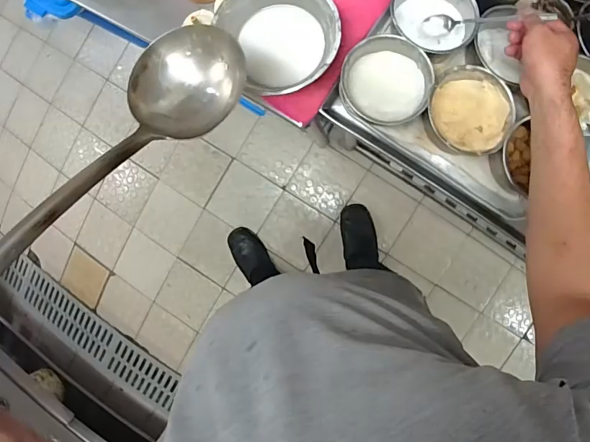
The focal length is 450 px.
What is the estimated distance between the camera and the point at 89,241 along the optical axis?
1.764 metres

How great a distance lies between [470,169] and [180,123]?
42.8cm

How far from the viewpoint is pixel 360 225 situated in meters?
1.517

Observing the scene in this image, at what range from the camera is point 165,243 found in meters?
1.678

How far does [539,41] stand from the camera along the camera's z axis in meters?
0.427

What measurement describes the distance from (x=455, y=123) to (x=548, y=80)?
182 mm

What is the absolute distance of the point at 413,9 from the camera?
23.18 inches

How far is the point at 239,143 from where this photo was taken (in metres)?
1.588

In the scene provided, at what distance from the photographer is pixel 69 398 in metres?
1.785

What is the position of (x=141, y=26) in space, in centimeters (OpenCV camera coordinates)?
(-27.4, -34.2, 69.6)

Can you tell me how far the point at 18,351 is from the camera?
1768 mm

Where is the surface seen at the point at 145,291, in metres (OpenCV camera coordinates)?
(-0.609, 0.286, 1.722)

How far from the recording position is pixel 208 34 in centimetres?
40.7

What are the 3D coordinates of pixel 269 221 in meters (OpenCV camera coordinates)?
(-0.093, 0.001, 1.617)
